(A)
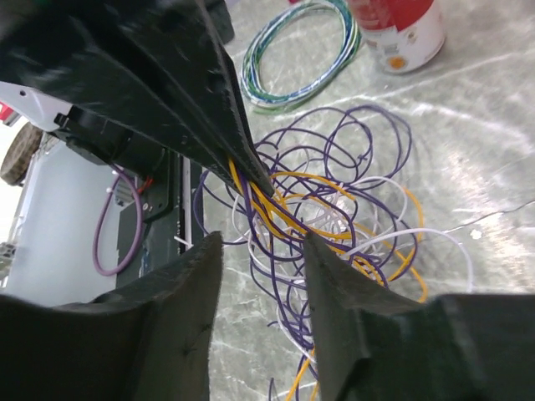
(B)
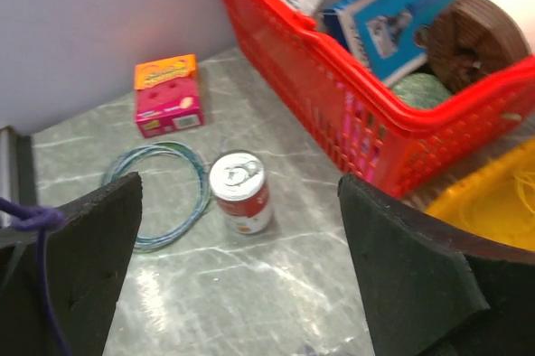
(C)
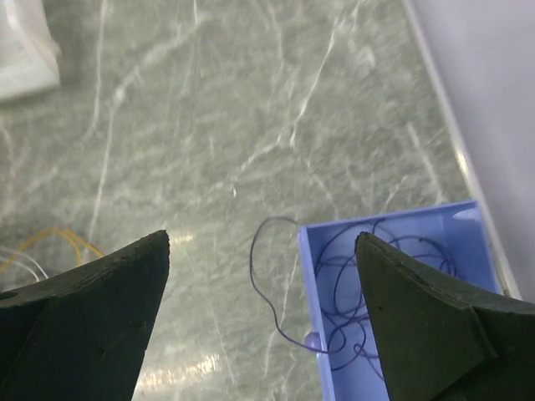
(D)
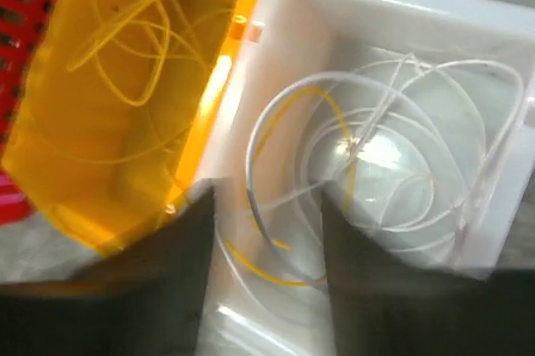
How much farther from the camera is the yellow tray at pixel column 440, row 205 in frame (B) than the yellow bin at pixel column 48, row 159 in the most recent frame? 11.9 centimetres
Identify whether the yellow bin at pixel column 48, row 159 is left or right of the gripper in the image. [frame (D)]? left
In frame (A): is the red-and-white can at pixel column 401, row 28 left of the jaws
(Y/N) N
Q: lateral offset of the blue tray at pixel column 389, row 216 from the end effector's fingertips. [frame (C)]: right 11.5 centimetres
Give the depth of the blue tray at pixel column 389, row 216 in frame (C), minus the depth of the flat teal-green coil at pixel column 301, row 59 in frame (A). -9.5 centimetres
